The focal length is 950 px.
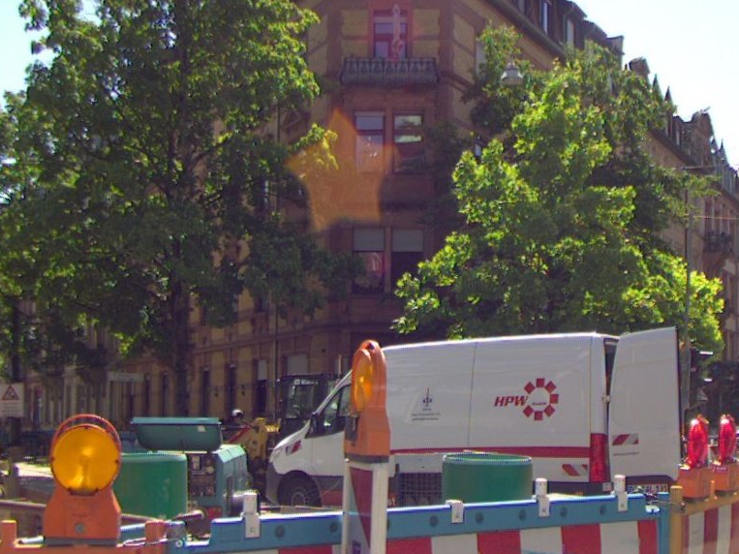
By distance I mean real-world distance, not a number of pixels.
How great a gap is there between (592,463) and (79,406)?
50.1 metres

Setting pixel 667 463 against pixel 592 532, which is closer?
pixel 592 532

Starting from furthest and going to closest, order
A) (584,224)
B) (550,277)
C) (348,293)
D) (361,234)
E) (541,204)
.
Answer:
(361,234), (348,293), (550,277), (584,224), (541,204)

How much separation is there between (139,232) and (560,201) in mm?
10586

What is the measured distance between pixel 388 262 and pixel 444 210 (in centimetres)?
274

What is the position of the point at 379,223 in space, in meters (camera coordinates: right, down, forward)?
(0.32, -1.57, 30.47)

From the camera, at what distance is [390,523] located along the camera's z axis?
10.8 feet

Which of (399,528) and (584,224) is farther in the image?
(584,224)

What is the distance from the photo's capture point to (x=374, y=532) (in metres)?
3.23

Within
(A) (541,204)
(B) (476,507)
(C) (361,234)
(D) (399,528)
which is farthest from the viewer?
(C) (361,234)

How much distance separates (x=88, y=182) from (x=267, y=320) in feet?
32.3

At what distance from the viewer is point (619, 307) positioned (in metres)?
22.1

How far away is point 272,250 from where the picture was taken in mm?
25281

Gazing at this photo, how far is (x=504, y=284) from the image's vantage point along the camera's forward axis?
70.3 feet

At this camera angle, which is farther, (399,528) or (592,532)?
(592,532)

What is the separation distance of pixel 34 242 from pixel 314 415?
61.5 ft

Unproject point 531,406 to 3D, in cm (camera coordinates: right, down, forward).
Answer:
(209, 160, 1219)

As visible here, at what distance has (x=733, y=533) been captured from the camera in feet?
14.2

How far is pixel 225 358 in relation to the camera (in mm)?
38239

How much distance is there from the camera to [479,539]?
3.52 meters

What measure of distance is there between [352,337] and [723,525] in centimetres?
2603

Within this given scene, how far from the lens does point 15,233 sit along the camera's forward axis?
25525 mm

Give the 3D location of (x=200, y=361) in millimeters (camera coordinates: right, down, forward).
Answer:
(-7160, 3488, 40522)
